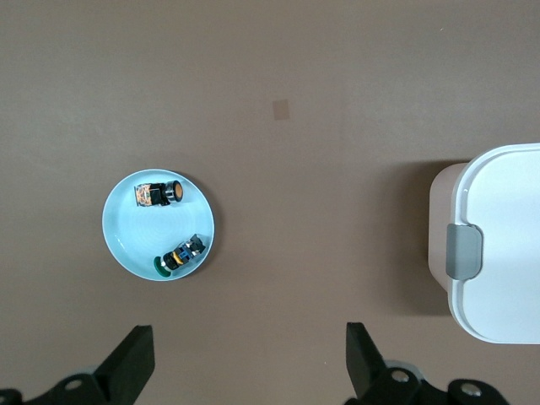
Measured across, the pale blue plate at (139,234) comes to 18.4 cm.
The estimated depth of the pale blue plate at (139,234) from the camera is 54.7 cm.
